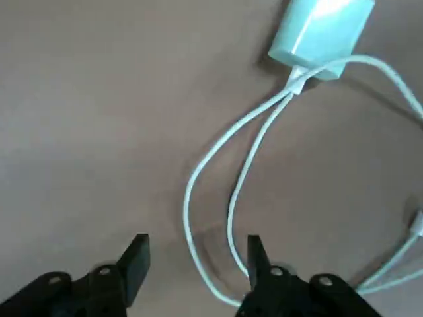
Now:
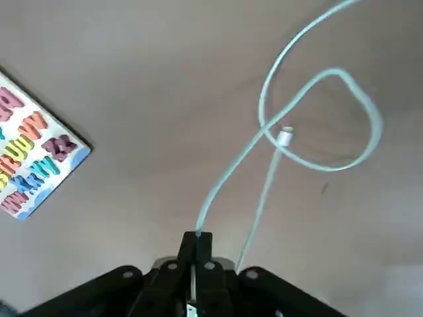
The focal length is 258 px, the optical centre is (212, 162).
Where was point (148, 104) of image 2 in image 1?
out of view
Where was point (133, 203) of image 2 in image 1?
out of view
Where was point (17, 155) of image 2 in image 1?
out of view
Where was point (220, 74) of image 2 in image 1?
[49, 257]
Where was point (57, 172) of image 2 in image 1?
out of view
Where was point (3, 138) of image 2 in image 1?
out of view
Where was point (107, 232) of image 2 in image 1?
out of view
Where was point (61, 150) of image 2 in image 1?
out of view
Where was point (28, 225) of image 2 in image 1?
out of view
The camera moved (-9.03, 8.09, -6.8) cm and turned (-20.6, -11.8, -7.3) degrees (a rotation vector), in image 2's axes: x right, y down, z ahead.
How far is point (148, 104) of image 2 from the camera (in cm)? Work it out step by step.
In image 1: out of view, so can't triangulate
Estimated depth ≈ 32.5 cm
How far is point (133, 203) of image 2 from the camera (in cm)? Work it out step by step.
In image 1: out of view, so can't triangulate
Estimated depth ≈ 43.7 cm
